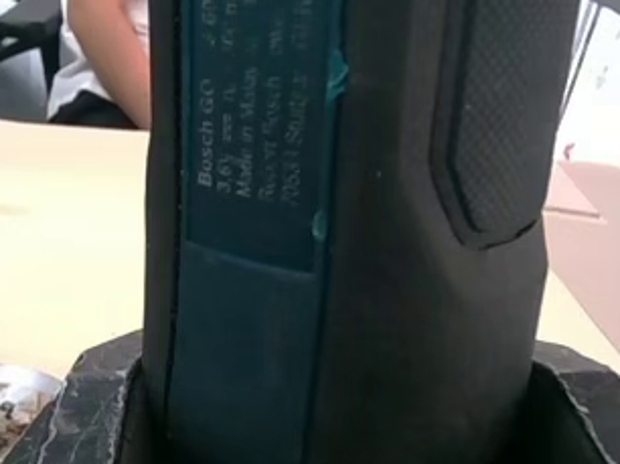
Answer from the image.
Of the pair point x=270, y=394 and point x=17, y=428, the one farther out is point x=17, y=428.
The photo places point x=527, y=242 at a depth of 68 mm.
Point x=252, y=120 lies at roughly 61 mm from the camera.
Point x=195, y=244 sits 66 mm from the camera.
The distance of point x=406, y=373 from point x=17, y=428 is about 190 mm.
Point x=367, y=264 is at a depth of 61 mm.
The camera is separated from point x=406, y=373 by 65 mm.
